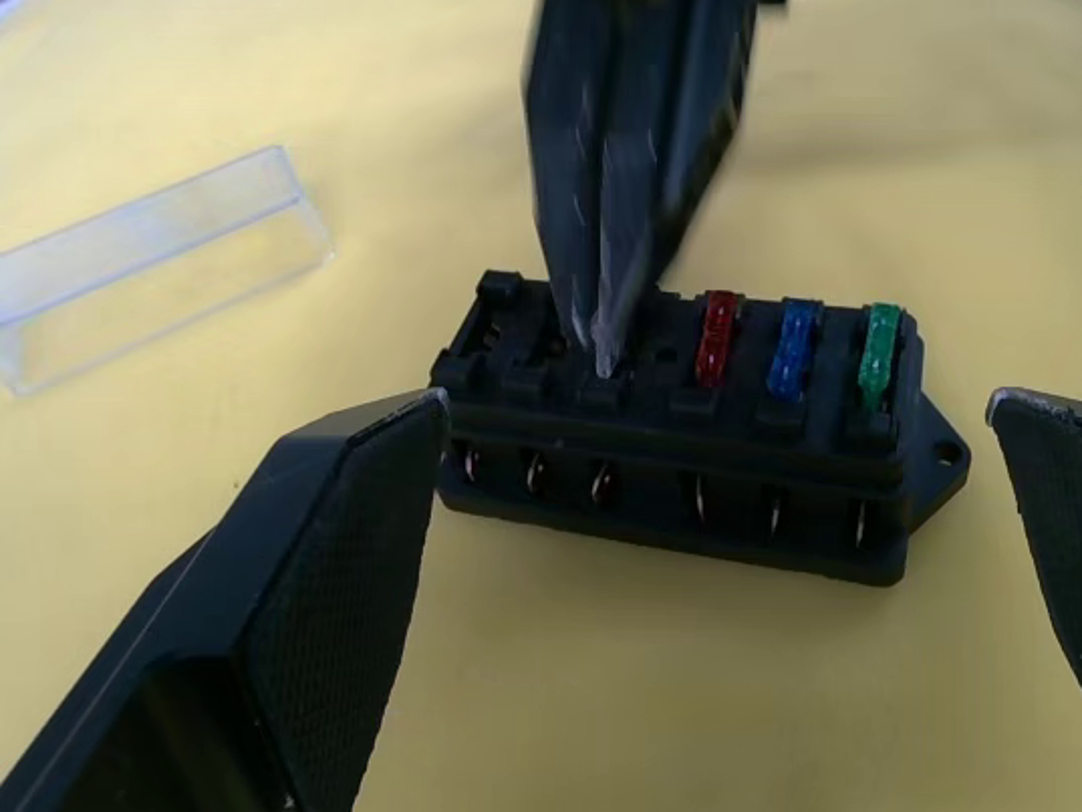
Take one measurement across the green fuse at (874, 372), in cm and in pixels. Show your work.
Actual span ≈ 1.9 cm
Edge pixels: (869, 409), (886, 304)
Span in pixels = √((886 - 869)² + (409 - 304)²) = 106 px
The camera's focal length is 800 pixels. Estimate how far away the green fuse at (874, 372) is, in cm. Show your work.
Distance = focal length × actual span / span in pixels = 800 × 1.9 / 106 = 14.3 cm
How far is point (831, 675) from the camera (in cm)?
12.9
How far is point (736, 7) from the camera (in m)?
0.124
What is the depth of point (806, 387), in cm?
13.7
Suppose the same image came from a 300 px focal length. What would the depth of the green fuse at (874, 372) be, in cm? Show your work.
Distance = focal length × actual span / span in pixels = 300 × 1.9 / 106 = 5.4 cm
